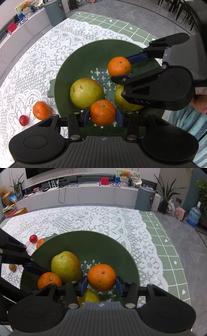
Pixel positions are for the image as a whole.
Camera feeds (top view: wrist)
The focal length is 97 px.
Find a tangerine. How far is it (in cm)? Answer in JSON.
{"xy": [103, 112], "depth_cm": 13.3}
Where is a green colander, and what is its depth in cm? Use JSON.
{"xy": [83, 57], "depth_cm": 19.3}
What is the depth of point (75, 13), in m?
0.411
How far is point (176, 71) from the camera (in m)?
0.078
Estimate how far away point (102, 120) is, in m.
0.132
